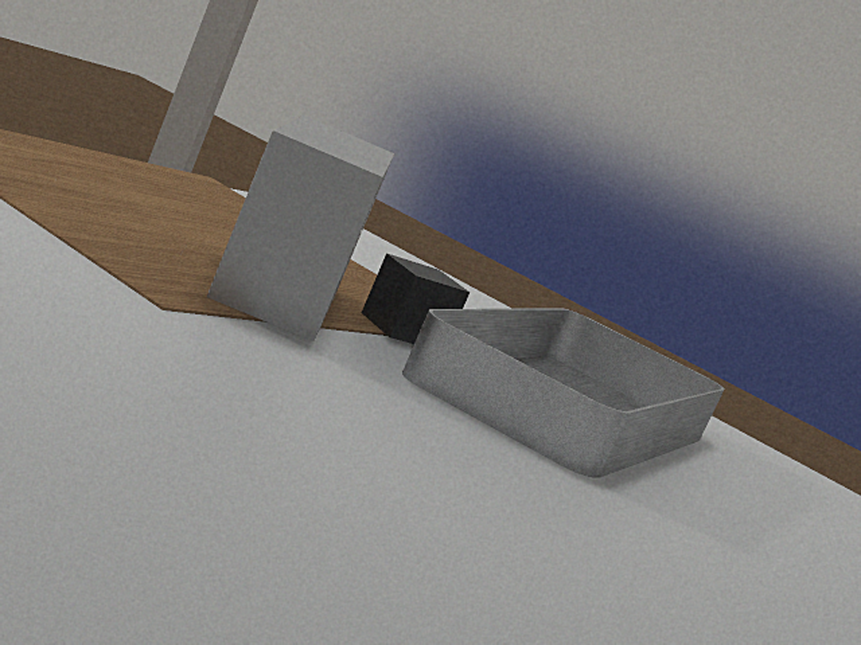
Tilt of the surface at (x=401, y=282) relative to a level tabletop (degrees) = 90 degrees
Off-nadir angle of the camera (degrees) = 79 degrees
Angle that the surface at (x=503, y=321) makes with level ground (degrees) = 90 degrees
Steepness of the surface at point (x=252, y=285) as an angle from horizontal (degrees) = 90 degrees
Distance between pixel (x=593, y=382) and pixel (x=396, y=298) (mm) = 171 millimetres
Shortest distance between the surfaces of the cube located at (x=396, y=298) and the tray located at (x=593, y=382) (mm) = 13 millimetres
